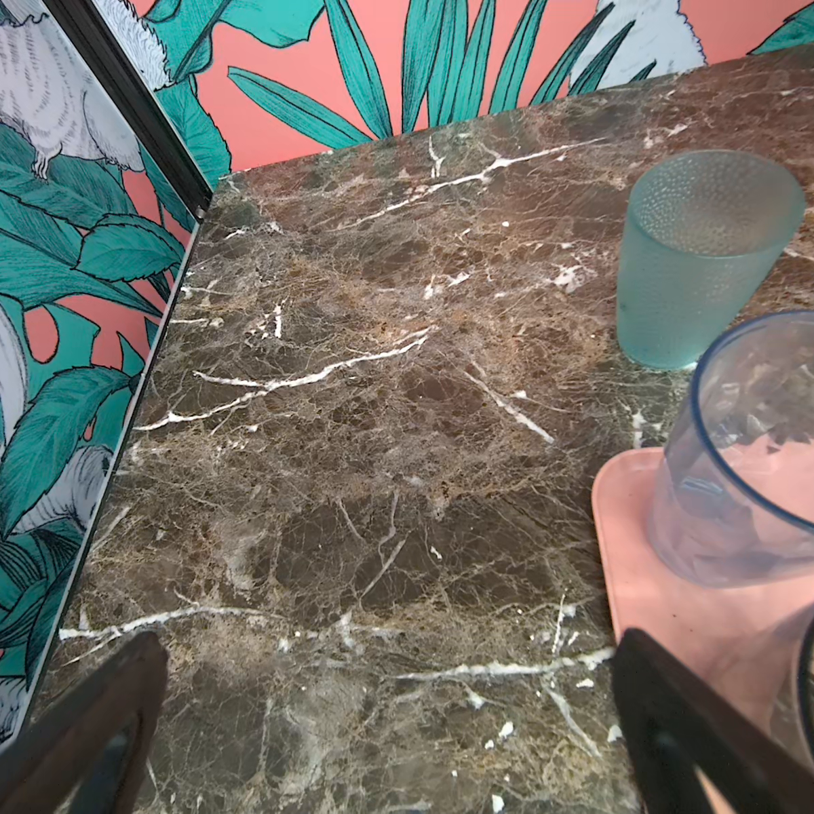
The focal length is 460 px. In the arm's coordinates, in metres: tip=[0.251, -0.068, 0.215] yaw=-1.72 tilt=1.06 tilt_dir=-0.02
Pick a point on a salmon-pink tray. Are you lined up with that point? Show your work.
Salmon-pink tray: at (698, 620)
Spot straight below the gripper: (460, 691)
Gap right in the picture ≈ 0.132 m
Gap up in the picture ≈ 0.029 m
Picture right, in the arm's axes = (cos(yaw), sin(yaw)) = (cos(-1.72), sin(-1.72)) = (-0.149, -0.989)
Picture up, in the arm's axes = (-sin(yaw), cos(yaw)) = (0.989, -0.149)
Move = gap right · picture right + gap up · picture up = 0.132 · (-0.149, -0.989) + 0.029 · (0.989, -0.149) = (0.009, -0.135) m
New position = tip + move = (0.251, -0.068) + (0.009, -0.135) = (0.260, -0.203) m
Length of the move = √(0.009² + (-0.135)²) = 0.135 m
Lined up (within 0.02 m)? 0.135 ≥ 0.02, so no
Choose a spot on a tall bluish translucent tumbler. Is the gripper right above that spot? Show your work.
Tall bluish translucent tumbler: at (716, 205)
Spot straight below the gripper: (460, 691)
Gap right in the picture ≈ 0.167 m
Gap up in the picture ≈ 0.201 m
Picture right, in the arm's axes = (cos(yaw), sin(yaw)) = (cos(-1.72), sin(-1.72)) = (-0.149, -0.989)
Picture up, in the arm's axes = (-sin(yaw), cos(yaw)) = (0.989, -0.149)
Move = gap right · picture right + gap up · picture up = 0.167 · (-0.149, -0.989) + 0.201 · (0.989, -0.149) = (0.174, -0.195) m
New position = tip + move = (0.251, -0.068) + (0.174, -0.195) = (0.425, -0.263) m
Length of the move = √(0.174² + (-0.195)²) = 0.261 m
Lined up (within 0.02 m)? 0.261 ≥ 0.02, so no
